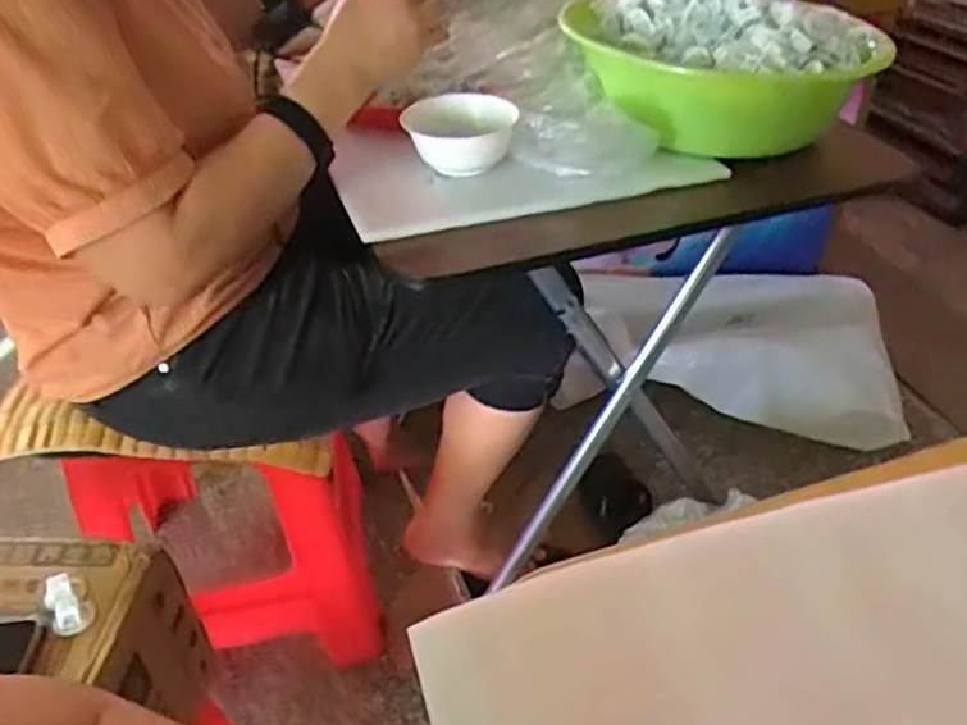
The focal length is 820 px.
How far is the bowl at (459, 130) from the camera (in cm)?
80.7
